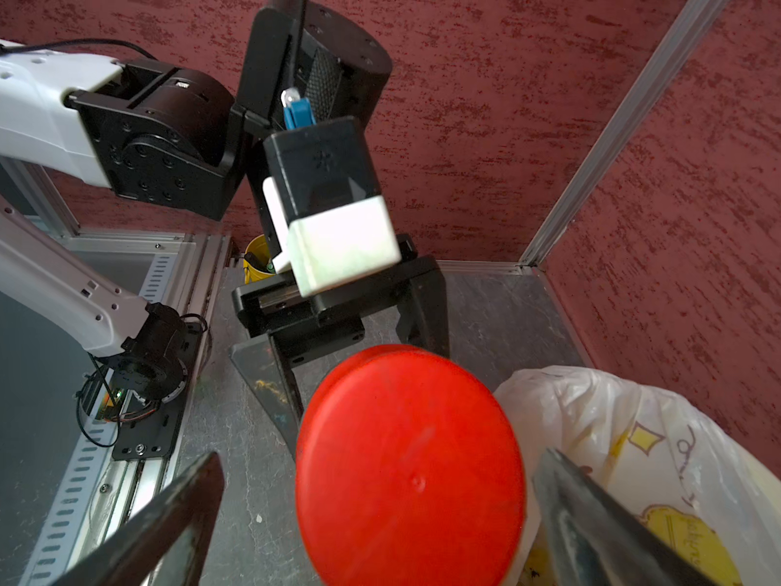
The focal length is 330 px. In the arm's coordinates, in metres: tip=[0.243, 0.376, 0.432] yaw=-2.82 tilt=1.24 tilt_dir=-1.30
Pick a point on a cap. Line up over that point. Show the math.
Cap: at (411, 472)
Going straight down, the gripper lands at: (377, 474)
Gap right in the image ≈ 0.006 m
Gap up in the image ≈ -0.003 m
Image right, in the arm's axes = (cos(yaw), sin(yaw)) = (cos(-2.82), sin(-2.82)) = (-0.949, -0.316)
Image up, in the arm's axes = (-sin(yaw), cos(yaw)) = (0.316, -0.949)
Move = gap right × image right + gap up × image up = 0.006 × (-0.949, -0.316) + (-0.003) × (0.316, -0.949) = (-0.007, 0.001) m
New position = tip + move = (0.243, 0.376) + (-0.007, 0.001) = (0.236, 0.377) m
Length of the move = √((-0.007)² + 0.001²) = 0.007 m
Already lined up (within 0.02 m)? 0.007 < 0.02, so yes
